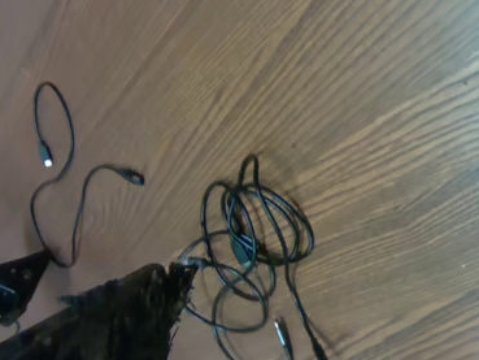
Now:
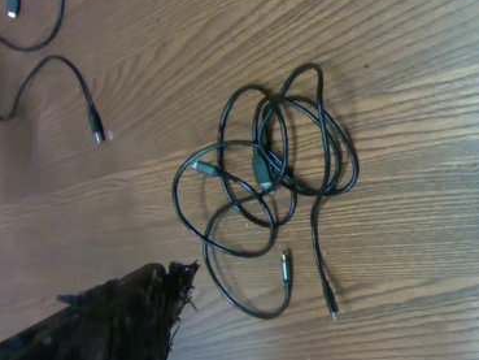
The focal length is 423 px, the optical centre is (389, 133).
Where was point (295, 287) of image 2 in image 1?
[295, 351]
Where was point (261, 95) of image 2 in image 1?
[223, 189]
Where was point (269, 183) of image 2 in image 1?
[249, 262]
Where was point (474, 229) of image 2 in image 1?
[413, 263]
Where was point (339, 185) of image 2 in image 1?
[302, 250]
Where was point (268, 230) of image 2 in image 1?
[259, 304]
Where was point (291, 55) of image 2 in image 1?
[238, 150]
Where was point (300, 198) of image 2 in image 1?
[276, 269]
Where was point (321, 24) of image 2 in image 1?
[252, 119]
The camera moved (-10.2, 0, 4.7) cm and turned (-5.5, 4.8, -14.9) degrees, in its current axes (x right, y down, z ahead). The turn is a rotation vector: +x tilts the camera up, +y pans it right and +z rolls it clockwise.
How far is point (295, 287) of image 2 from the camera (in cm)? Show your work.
Same point in image 1: (295, 351)
Lens distortion: small
Corrected for the turn = (295, 351) rotated by (5.5, -4.8, 14.9) degrees = (214, 272)
Shift in x = 214 − 295 = -81 px
Pixels from centre = 214 − 389 = -175 px
Depth = (focal length × move right − pixels from centre × move ahead) / shift = (423 × (-10.2) − (-175) × 4.7) / (-81) = (-4314.6 − (-822.5)) / (-81) = -3492.1 / (-81) = 43.1 cm
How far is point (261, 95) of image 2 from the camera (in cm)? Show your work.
Same point in image 1: (223, 189)
Lens distortion: small
Corrected for the turn = (223, 189) rotated by (5.5, -4.8, 14.9) degrees = (178, 99)
Shift in x = 178 − 261 = -83 px
Pixels from centre = 178 − 389 = -211 px
Depth = (focal length × move right − pixels from centre × move ahead) / shift = (423 × (-10.2) − (-211) × 4.7) / (-83) = (-4314.6 − (-991.7)) / (-83) = -3322.9 / (-83) = 40.0 cm
